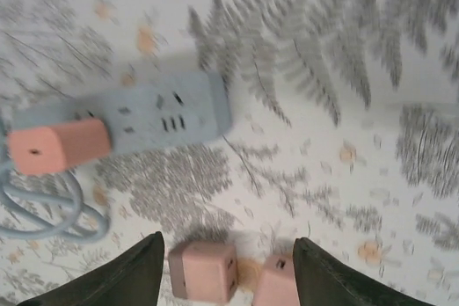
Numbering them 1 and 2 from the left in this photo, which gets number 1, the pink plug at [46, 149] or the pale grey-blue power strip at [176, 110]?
the pink plug
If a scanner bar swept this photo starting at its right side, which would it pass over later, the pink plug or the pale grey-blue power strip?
the pink plug
